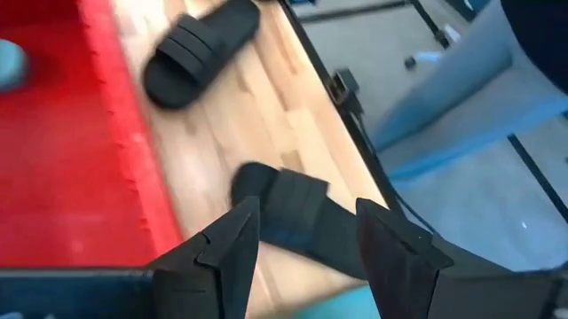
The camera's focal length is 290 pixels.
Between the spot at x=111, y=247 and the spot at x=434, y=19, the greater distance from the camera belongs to the spot at x=434, y=19.
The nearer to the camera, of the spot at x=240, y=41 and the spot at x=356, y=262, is the spot at x=356, y=262.
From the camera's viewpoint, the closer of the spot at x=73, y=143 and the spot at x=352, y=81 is the spot at x=73, y=143.
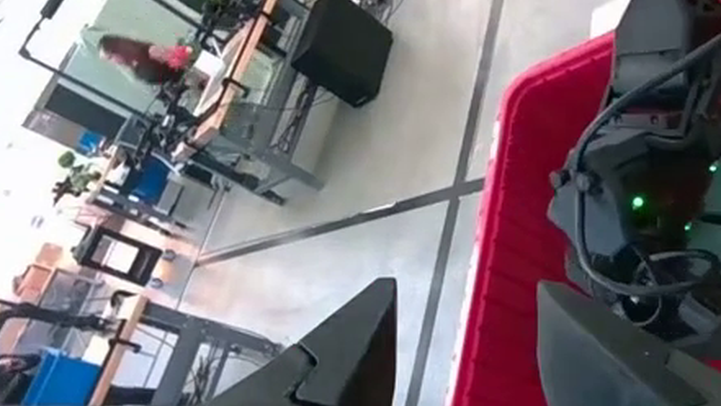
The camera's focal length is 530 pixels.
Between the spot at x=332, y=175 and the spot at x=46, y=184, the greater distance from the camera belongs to the spot at x=46, y=184.
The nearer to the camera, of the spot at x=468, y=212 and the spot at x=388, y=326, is the spot at x=388, y=326.
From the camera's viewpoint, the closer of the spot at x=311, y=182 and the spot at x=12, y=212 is the spot at x=311, y=182.
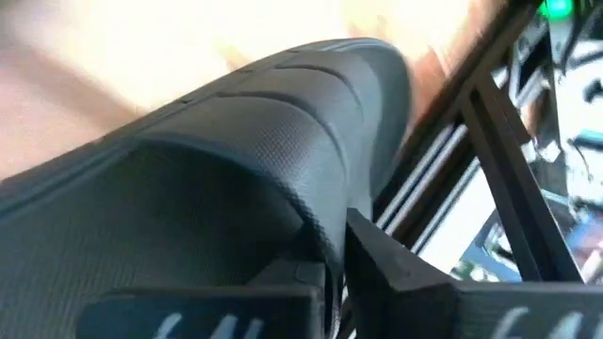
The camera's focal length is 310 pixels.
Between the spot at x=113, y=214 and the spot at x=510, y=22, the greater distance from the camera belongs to the spot at x=510, y=22.
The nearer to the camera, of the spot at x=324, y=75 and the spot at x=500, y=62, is the spot at x=324, y=75.
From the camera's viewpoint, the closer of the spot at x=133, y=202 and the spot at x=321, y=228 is the spot at x=321, y=228.
